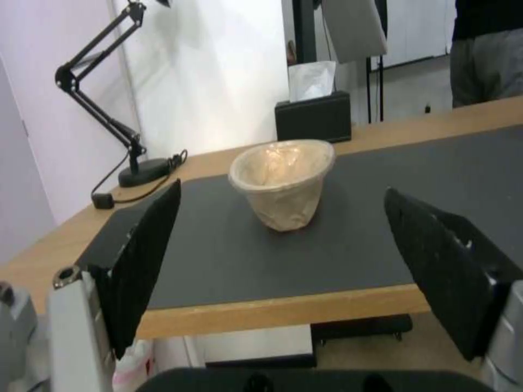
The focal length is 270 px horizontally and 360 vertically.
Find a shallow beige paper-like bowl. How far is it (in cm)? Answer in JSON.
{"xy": [280, 185], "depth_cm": 29.5}
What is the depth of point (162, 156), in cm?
93.6
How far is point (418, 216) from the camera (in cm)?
10.1
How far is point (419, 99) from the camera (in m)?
2.781
